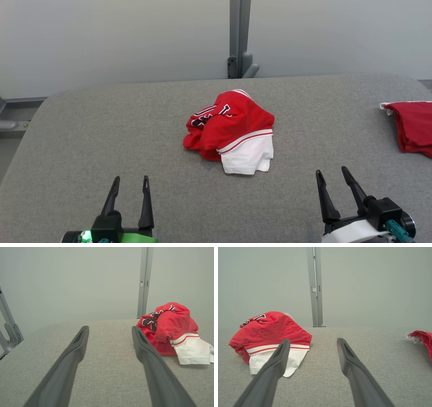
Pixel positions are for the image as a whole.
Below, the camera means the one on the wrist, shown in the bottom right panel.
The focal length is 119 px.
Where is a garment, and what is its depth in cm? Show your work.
Pixel: (271, 330)
Edges: (249, 367), (294, 320)
Span in pixels = √((294 - 249)² + (367 - 320)²) = 65 px
Actual span ≈ 16.3 cm
Distance = focal length · actual span / span in pixels = 119 · 16.3 / 65 = 29.8 cm
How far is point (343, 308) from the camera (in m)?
0.765
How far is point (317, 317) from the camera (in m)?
0.824
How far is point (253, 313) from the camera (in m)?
0.887
